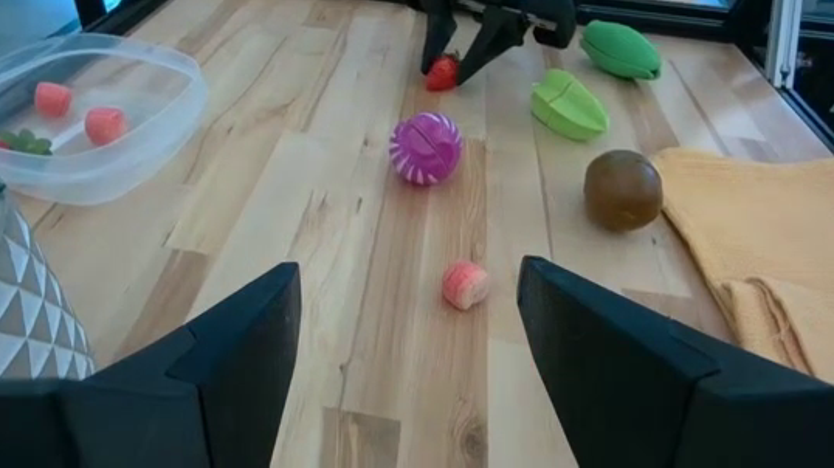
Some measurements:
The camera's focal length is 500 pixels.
<question>Pulling the tupperware toward the side edge of the photo it's closest to: right or left? Return JSON.</question>
<answer>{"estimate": "left"}</answer>
<question>If the tupperware is towed to the left on screen, is it being pulled toward the pink striped ball? Return JSON.</question>
<answer>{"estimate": "no"}</answer>
<question>If I rotate the picture 90 degrees clockwise, is the gripper below or above the red strawberry seen at (441, 78)? Return JSON.</question>
<answer>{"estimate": "above"}</answer>
<question>Which edge of the image, right or left, is the gripper closer to than the red strawberry seen at (441, 78) is? Return JSON.</question>
<answer>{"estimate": "left"}</answer>
